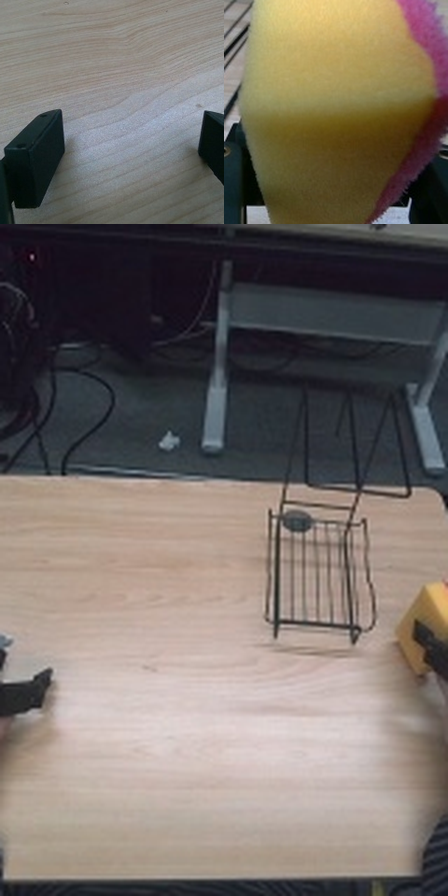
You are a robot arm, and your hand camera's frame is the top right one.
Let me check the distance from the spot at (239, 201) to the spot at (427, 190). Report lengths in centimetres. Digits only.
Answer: 4.7
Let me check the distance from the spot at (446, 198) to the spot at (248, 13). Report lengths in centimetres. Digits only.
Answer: 26.8
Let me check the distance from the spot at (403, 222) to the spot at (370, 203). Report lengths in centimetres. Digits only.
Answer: 10.6
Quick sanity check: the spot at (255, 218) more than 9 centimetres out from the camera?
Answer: Yep
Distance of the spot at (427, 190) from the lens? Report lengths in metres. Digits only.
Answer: 0.075
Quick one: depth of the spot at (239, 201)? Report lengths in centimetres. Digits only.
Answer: 5.7
